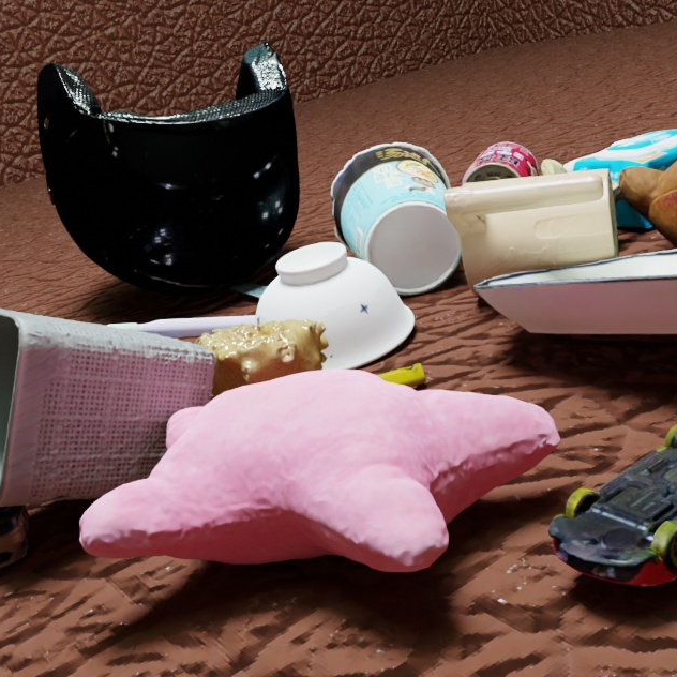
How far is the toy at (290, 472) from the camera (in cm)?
44.2
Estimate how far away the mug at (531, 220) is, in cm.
69.3
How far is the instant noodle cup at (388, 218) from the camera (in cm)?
80.7
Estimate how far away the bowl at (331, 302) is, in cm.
68.5
